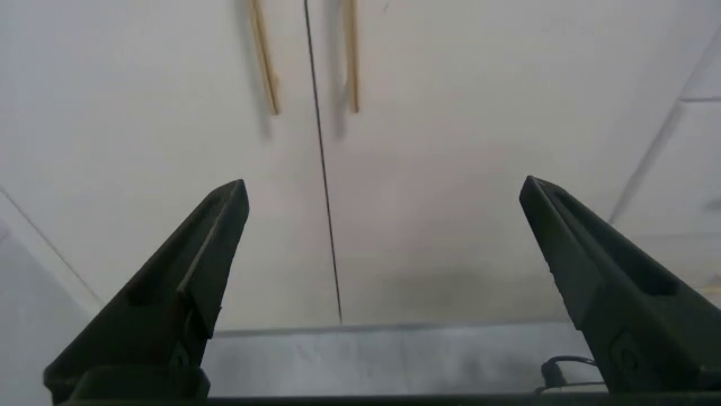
At what distance from the camera does the surface at (285, 139) appear, in millimetres? Answer: 385
camera to the surface at (332, 149) distance pls
Report lengths in millimetres. Answer: 398
Compute the depth of the surface at (671, 86) in camera coordinates. Report lengths in millimetres. Answer: 371
The surface at (332, 149) to the surface at (166, 111), how far, in millimetres? Answer: 169
Give me the direct distance from the surface at (123, 18) to the surface at (285, 139). Report lengths in millimetres. Answer: 168
Out of the surface at (246, 114) and the surface at (123, 18), which one is the farther away? Answer: surface at (246, 114)
How far is the surface at (166, 111) from where the picture was taken, in millimetres? Answer: 354
